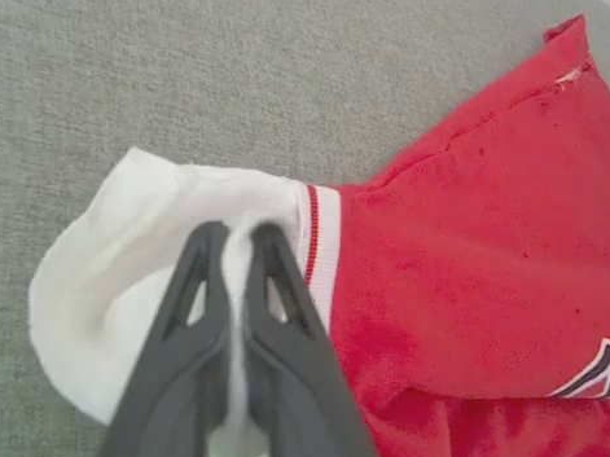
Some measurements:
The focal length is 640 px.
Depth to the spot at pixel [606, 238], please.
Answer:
Depth: 30.5 centimetres.
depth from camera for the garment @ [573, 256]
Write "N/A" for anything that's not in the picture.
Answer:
27.6 centimetres or so.
